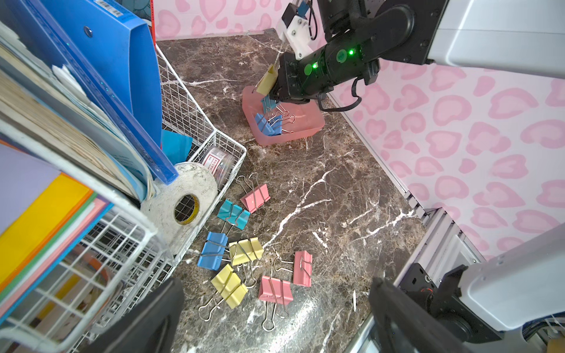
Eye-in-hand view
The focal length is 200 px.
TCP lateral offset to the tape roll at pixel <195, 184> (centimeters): left: 12
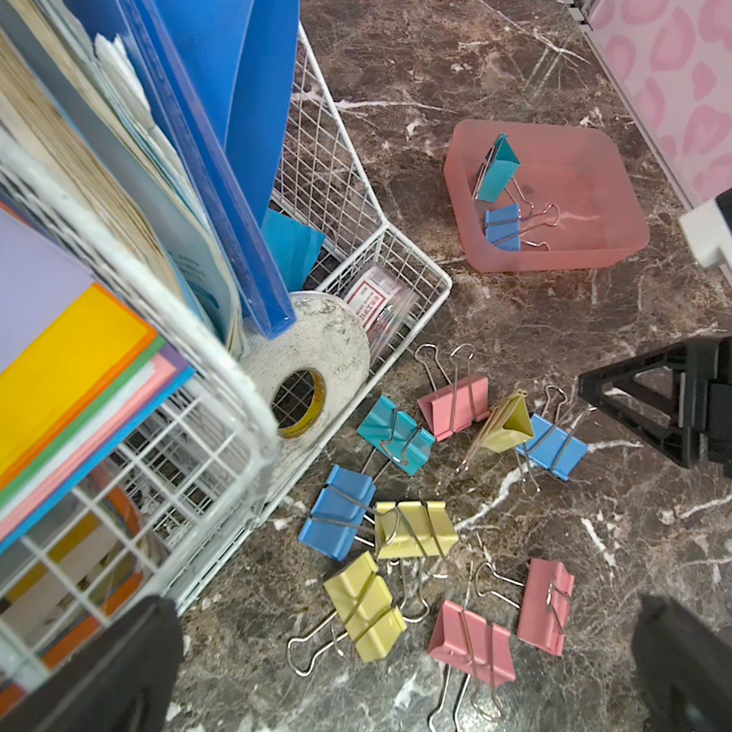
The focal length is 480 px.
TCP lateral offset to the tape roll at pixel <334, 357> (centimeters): left: 4
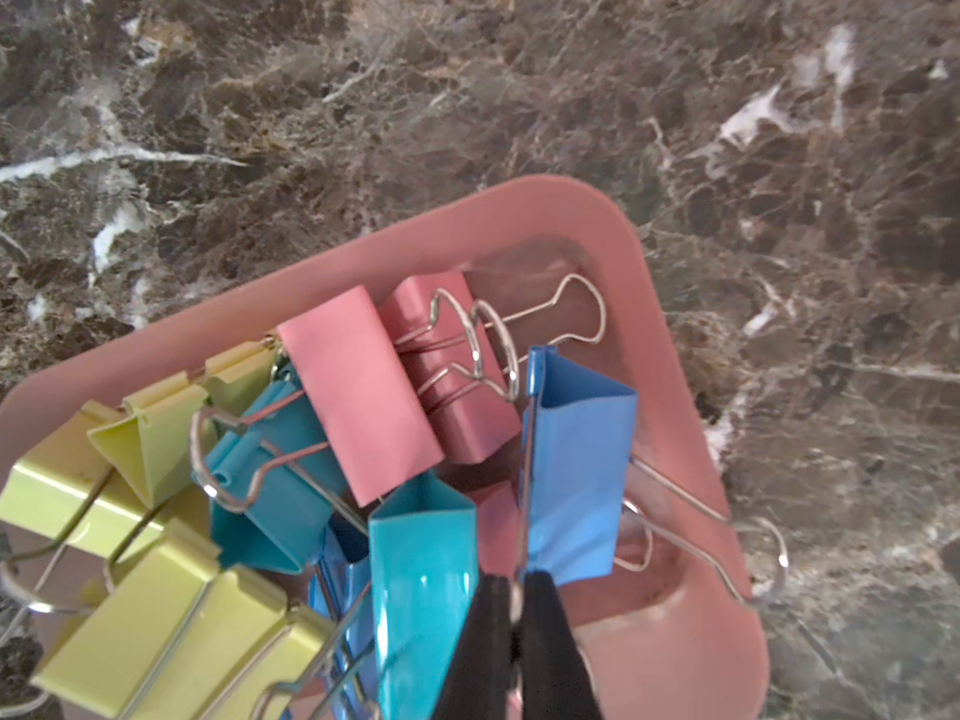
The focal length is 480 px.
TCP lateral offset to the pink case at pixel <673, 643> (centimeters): right: 5
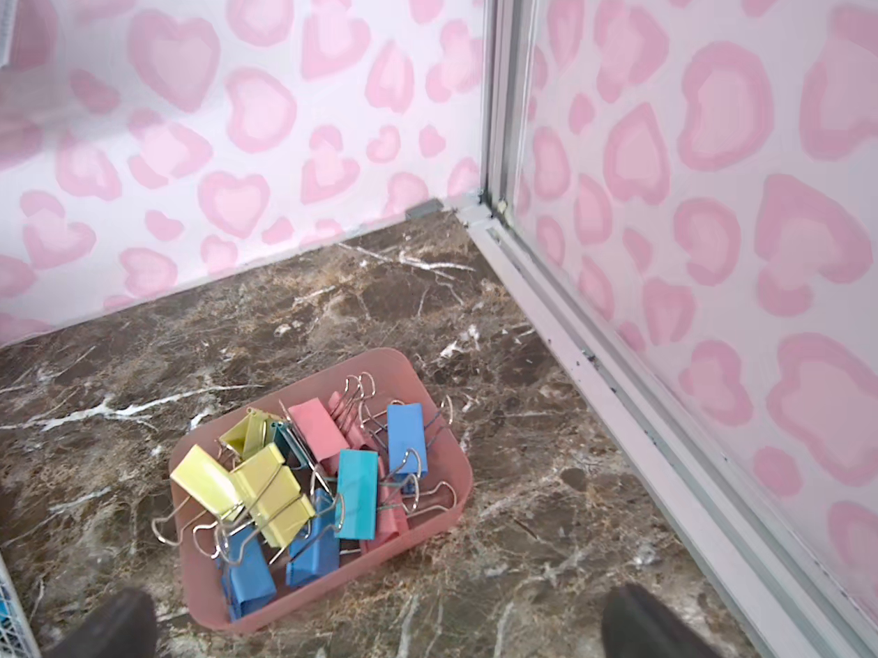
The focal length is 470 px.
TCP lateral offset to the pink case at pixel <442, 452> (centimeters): right: 4
